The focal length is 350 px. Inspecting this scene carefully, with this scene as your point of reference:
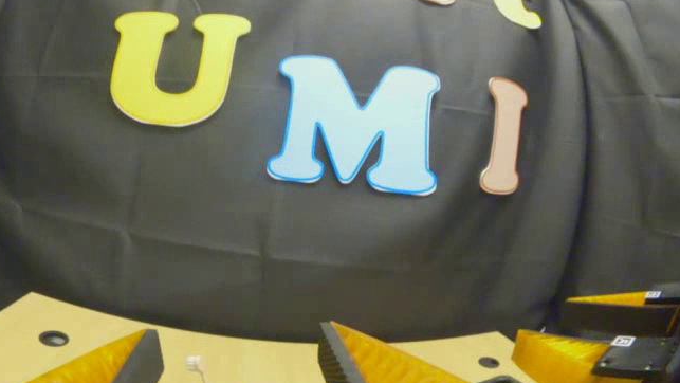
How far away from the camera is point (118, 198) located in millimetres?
658

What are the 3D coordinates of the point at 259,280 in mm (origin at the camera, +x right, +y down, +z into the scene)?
(-179, 241, 747)

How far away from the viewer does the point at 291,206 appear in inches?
30.23

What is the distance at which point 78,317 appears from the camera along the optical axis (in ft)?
1.609

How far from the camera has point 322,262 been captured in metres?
0.783

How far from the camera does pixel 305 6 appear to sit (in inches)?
30.64

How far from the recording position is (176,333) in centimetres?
58.6

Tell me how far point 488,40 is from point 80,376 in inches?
44.47

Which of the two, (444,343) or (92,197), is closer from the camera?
(92,197)

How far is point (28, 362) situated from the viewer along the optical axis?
291 mm

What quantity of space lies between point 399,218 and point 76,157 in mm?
823

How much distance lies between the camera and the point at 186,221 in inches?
27.76

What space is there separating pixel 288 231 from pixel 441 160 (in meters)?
0.433

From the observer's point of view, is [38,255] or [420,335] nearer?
[38,255]

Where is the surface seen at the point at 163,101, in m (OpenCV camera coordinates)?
(-0.413, -0.249, 0.690)

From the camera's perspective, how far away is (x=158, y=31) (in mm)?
681

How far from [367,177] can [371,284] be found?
0.983 ft

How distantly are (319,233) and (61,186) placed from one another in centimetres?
65.8

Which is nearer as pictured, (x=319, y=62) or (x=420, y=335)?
(x=319, y=62)

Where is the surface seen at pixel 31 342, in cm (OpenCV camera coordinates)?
(-50.6, 32.9, 33.9)

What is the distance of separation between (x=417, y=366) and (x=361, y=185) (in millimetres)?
699
